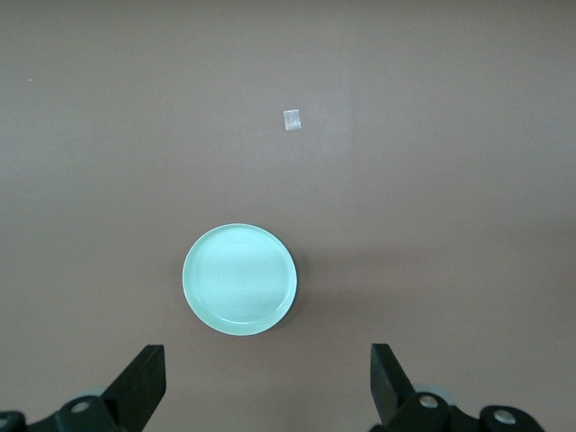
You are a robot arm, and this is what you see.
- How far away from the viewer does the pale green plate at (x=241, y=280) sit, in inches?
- About 22.5 inches
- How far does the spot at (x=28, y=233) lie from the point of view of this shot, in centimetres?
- About 58.0 centimetres
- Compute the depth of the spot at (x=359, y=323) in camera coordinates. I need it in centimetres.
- About 58.1 centimetres
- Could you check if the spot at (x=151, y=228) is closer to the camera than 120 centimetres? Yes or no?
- Yes
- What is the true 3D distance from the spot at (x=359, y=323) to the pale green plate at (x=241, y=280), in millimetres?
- About 209 millimetres
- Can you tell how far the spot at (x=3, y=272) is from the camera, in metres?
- About 0.591 metres
